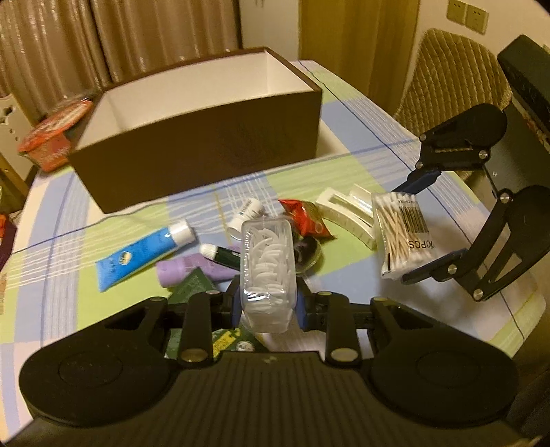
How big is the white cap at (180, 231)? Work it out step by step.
True size ≈ 2.6 cm
Edge pixels: (176, 223), (187, 243)
Size in the image = √((187 - 176)² + (243 - 223)²) = 23 px
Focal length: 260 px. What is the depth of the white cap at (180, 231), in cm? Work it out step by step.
Distance = focal length · true size / size in the image = 260 · 2.6 / 23 = 29.4 cm
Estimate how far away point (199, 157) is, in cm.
31.2
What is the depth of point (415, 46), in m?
0.709
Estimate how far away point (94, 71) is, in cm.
102.1
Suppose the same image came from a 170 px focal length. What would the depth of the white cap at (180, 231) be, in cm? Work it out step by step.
Distance = focal length · true size / size in the image = 170 · 2.6 / 23 = 19.2 cm
